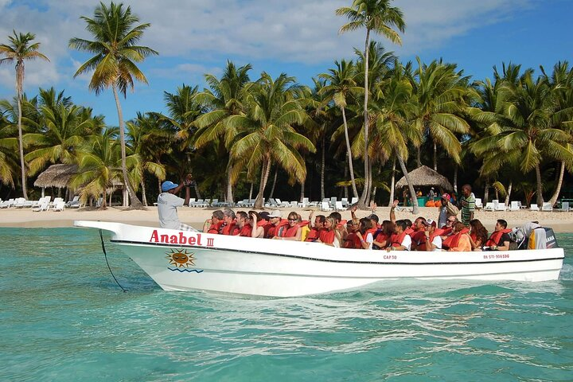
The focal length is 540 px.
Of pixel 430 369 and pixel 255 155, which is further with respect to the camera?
pixel 255 155

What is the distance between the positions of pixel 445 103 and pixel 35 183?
26228 millimetres

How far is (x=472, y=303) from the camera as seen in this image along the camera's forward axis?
941 centimetres

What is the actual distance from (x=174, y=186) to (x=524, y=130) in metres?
24.7

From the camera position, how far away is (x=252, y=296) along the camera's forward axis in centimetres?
894

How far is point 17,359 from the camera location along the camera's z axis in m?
6.60

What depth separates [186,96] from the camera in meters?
35.8

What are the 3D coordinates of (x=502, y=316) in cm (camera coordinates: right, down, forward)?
(348, 202, 866)

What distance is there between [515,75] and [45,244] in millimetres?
29794

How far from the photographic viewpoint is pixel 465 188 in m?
11.0

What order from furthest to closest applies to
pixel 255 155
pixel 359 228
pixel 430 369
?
pixel 255 155
pixel 359 228
pixel 430 369

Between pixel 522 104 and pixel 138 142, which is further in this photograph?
pixel 138 142

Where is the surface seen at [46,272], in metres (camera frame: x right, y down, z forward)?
(-5.70, 1.94, 12.77)

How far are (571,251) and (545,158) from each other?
1432 cm

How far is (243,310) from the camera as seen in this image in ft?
28.3

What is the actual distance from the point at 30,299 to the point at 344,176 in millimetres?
29648

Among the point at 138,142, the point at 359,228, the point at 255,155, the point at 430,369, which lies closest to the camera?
the point at 430,369

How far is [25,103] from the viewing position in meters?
38.8

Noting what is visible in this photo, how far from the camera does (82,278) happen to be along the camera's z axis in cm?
1185

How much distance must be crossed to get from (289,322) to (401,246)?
9.60 feet

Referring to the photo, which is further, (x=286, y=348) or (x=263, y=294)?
(x=263, y=294)

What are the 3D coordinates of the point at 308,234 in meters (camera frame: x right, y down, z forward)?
(0.41, 0.82, 10.12)

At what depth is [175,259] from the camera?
28.3 feet
